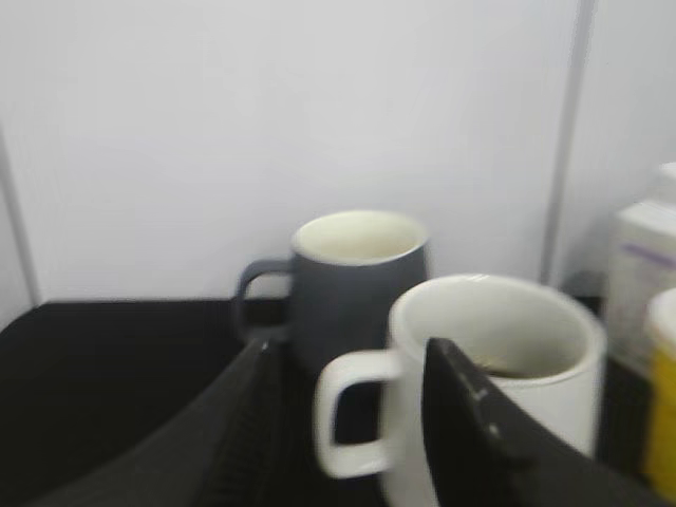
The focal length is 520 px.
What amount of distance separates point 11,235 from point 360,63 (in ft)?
0.950

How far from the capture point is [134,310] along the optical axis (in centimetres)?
39.4

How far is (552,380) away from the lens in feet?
0.581

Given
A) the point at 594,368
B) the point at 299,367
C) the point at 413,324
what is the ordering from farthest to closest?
the point at 299,367 → the point at 413,324 → the point at 594,368

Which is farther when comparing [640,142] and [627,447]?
[640,142]

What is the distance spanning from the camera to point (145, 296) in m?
0.417

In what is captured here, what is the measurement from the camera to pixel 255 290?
405 millimetres

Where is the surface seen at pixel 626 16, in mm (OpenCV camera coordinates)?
(180, -137, 328)

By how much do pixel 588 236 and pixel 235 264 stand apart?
0.266 metres

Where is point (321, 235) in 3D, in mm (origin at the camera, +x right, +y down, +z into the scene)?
(-11, -1, 335)

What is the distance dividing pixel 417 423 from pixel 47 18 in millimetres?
339

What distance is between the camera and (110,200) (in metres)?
0.389

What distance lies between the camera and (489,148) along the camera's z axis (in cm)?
36.4

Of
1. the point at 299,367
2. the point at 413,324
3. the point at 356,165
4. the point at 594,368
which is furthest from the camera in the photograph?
the point at 356,165

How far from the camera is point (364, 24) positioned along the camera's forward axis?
33.7 cm

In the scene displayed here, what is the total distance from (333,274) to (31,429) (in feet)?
0.598

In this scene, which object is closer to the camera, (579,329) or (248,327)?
(579,329)

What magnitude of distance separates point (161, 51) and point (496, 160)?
24.1cm

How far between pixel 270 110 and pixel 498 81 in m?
0.154

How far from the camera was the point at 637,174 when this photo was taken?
366 millimetres

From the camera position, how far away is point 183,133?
36.9 centimetres

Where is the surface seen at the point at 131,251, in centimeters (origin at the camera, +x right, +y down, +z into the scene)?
(-16.0, 1.2, 40.4)

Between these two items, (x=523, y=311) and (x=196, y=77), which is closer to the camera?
(x=523, y=311)
